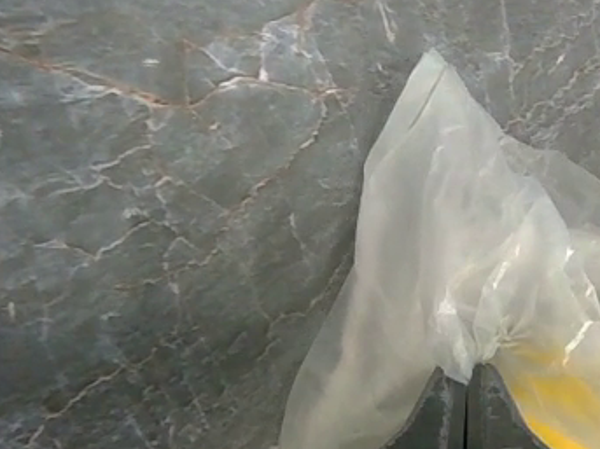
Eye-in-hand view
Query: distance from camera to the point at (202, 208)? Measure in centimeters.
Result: 14.5 cm.
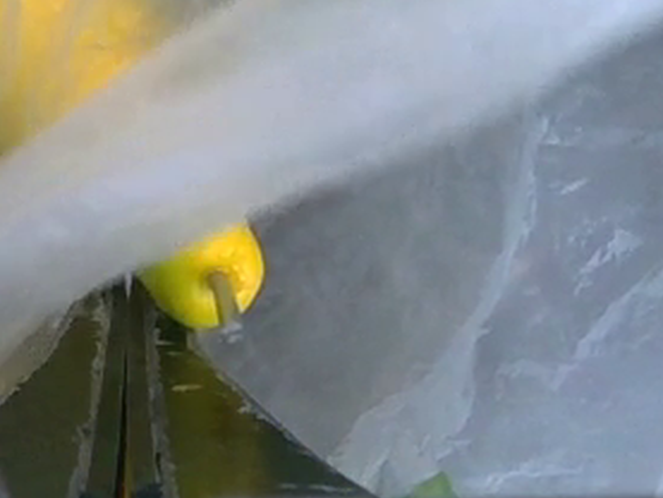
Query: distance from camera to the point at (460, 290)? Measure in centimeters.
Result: 21.0 cm.
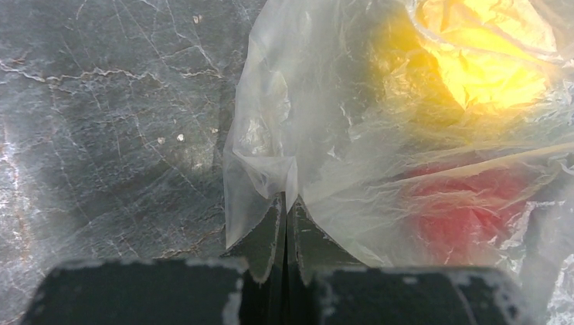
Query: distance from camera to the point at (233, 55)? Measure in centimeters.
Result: 13.5 cm.
